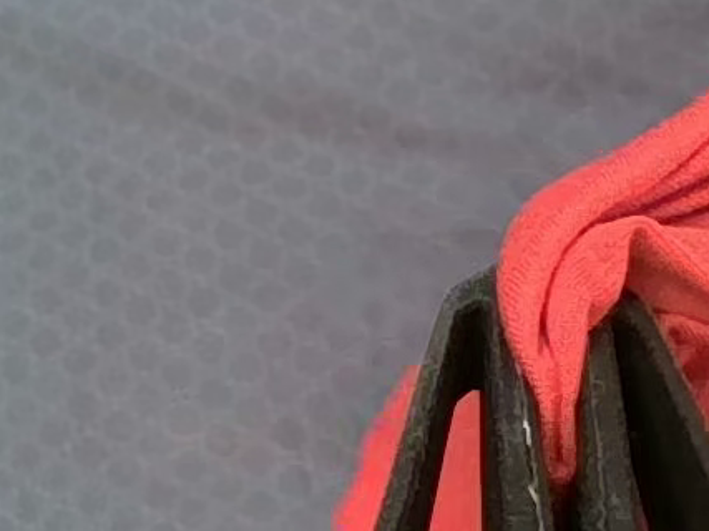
Quick one: depth of the spot at pixel (312,382)? (in m) No need to be exact. Answer in JSON. Answer: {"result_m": 0.22}
Estimate the real-world distance between the spot at pixel (231,43) and the spot at pixel (2,523). (in m) No need to be exact. Answer in JSON. Answer: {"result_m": 0.11}
How much distance separates the camera from the spot at pixel (299,10)? (in m) No need to be exact. Answer in JSON. Answer: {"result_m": 0.24}
The spot at pixel (2,523) is how far from the camera? (in m) No need to be exact. Answer in JSON. Answer: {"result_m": 0.22}
How far is the spot at pixel (190,384) from where the picture was taken? (in m) No need to be exact. Answer in JSON. Answer: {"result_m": 0.22}
Less than 0.1 meters between the lens and the spot at pixel (63,201)? Answer in JSON. Answer: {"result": false}
